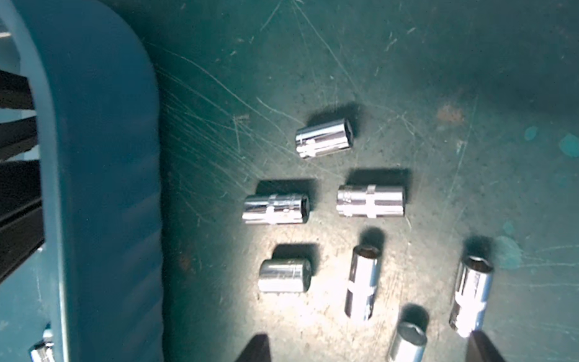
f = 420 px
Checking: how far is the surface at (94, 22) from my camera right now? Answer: Looks like 15.5 centimetres.
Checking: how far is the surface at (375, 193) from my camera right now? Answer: Looks like 15.9 centimetres.
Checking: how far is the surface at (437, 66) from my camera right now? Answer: Looks like 14.8 centimetres.
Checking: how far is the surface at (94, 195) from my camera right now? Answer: Looks like 14.6 centimetres.
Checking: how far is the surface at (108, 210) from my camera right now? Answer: Looks like 15.5 centimetres.
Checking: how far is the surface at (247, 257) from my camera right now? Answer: Looks like 19.5 centimetres.
